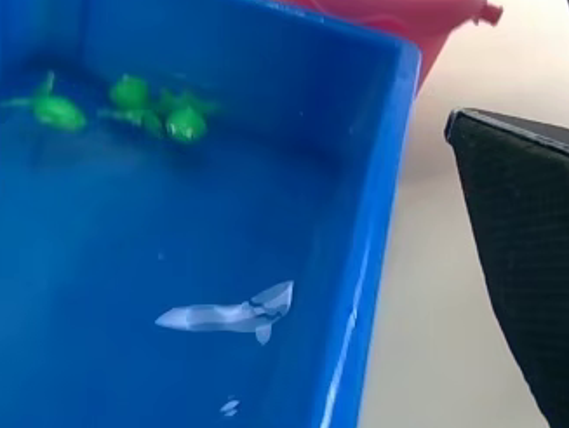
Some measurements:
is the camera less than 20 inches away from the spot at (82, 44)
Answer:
Yes.
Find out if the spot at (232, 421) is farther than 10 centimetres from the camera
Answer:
Yes.
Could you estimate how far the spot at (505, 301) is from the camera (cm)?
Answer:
9.1 centimetres.
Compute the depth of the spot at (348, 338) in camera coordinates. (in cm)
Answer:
16.3 centimetres.
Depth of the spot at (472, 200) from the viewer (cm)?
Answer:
10.0 centimetres.
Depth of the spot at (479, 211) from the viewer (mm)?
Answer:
98 millimetres.
